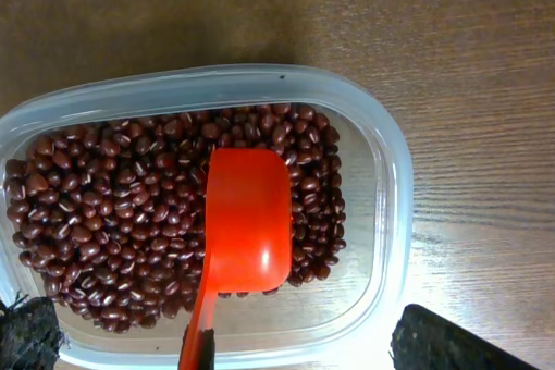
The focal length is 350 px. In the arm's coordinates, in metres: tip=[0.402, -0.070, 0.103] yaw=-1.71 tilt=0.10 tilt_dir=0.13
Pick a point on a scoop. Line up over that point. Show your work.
Scoop: pixel (245, 222)
Where the gripper would land: (233, 257)
Offset right in the picture ≈ 0.003 m
Offset up in the picture ≈ 0.013 m
Picture right, in the arm's axes = (cos(yaw), sin(yaw)) = (cos(-1.71), sin(-1.71)) = (-0.139, -0.990)
Picture up, in the arm's axes = (-sin(yaw), cos(yaw)) = (0.990, -0.139)
Move = offset right * picture right + offset up * picture up = 0.003 * (-0.139, -0.990) + 0.013 * (0.990, -0.139) = (0.012, -0.005) m
New position = tip + move = (0.402, -0.070) + (0.012, -0.005) = (0.414, -0.075) m
Length of the move = sqrt(0.012^2 + (-0.005)^2) = 0.013 m
Lined up before moving (within 0.02 m)? 0.013 < 0.02, so yes
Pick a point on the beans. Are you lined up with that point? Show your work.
Beans: pixel (103, 234)
Where the gripper would land: (233, 257)
Offset right in the picture ≈ -0.054 m
Offset up in the picture ≈ -0.003 m
Picture right, in the arm's axes = (cos(yaw), sin(yaw)) = (cos(-1.71), sin(-1.71)) = (-0.139, -0.990)
Picture up, in the arm's axes = (-sin(yaw), cos(yaw)) = (0.990, -0.139)
Move = offset right * picture right + offset up * picture up = -0.054 * (-0.139, -0.990) + (-0.003) * (0.990, -0.139) = (0.005, 0.054) m
New position = tip + move = (0.402, -0.070) + (0.005, 0.054) = (0.407, -0.016) m
Length of the move = sqrt(0.005^2 + 0.054^2) = 0.054 m
Lined up (within 0.02 m)? 0.054 >= 0.02, so no
